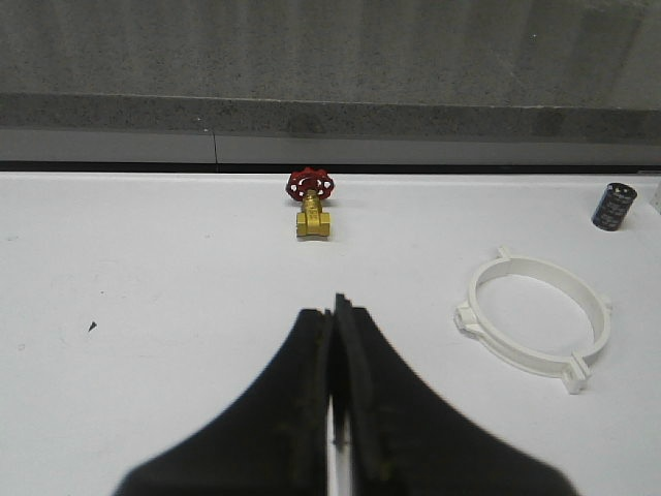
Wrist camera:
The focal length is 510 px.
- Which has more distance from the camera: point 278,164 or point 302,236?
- Point 278,164
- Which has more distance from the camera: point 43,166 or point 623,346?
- Point 43,166
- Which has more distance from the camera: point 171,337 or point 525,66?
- Point 525,66
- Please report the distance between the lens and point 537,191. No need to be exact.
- About 0.61 meters
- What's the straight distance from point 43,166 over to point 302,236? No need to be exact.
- About 0.32 meters
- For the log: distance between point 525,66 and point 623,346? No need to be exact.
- About 0.38 meters
